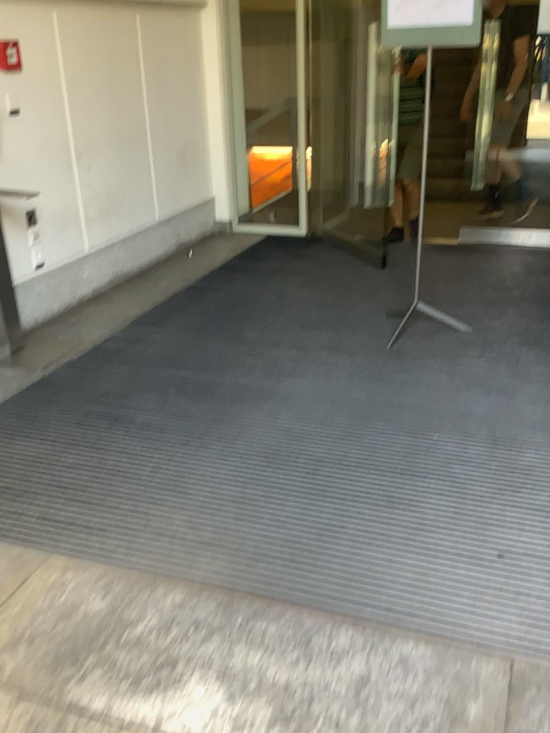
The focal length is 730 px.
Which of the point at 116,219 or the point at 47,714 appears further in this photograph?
the point at 116,219

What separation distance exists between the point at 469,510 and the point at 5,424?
6.32 ft

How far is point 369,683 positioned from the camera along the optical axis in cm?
177

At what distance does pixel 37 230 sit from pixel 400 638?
3167 mm

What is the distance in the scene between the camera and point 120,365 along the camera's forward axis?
365 centimetres

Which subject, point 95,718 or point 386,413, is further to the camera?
point 386,413

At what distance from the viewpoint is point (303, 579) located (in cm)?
213

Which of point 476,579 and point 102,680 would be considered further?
point 476,579

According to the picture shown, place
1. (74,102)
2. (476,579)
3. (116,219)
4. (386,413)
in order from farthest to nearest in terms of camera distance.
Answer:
(116,219)
(74,102)
(386,413)
(476,579)

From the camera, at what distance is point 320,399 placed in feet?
10.6

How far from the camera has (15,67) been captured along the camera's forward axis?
383 centimetres

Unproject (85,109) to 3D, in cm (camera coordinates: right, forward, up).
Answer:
(-114, 444, 154)

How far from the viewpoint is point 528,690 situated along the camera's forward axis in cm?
174

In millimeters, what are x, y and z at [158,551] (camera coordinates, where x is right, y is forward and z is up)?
(-363, 2272, -577)

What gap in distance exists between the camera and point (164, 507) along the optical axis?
8.23 feet

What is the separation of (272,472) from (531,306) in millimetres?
2267

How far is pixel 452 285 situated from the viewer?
15.1 ft

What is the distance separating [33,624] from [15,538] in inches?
17.3

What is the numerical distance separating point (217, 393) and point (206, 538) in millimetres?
1087

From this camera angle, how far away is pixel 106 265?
15.7 feet

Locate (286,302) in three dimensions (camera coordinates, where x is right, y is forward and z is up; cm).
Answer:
(7, 441, 38)

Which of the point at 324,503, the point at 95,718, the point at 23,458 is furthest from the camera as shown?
the point at 23,458

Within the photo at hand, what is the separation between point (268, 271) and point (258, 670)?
346cm
